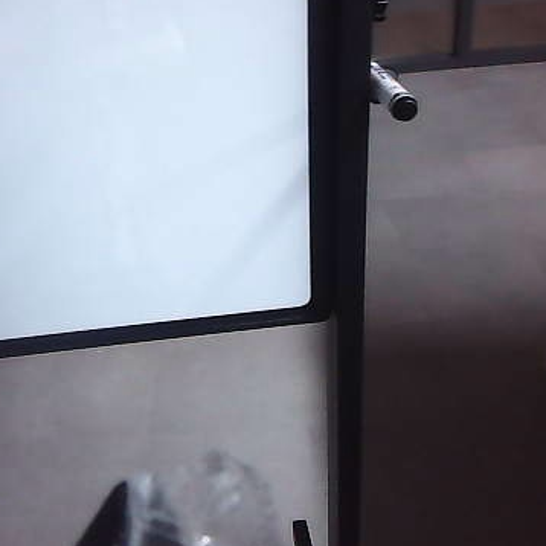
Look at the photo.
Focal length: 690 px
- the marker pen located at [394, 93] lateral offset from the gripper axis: right by 12.1 centimetres
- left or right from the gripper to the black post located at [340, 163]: right
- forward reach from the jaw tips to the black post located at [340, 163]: 35.9 centimetres
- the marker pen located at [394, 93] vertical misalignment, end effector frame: down by 7.8 centimetres
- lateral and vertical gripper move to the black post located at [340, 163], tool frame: right by 9.4 centimetres and down by 12.9 centimetres
